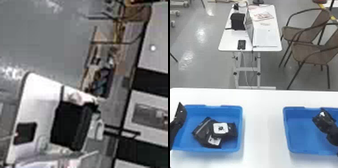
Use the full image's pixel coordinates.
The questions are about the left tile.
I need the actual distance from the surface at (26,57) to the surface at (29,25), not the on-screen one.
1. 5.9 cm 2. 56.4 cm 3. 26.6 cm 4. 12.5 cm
3
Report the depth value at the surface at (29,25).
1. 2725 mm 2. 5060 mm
1
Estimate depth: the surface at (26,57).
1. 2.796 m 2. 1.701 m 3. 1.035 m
1
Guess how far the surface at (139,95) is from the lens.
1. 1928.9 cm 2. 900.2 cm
2
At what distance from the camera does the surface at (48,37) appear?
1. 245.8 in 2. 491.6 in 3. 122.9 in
3
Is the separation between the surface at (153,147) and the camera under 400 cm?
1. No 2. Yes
1
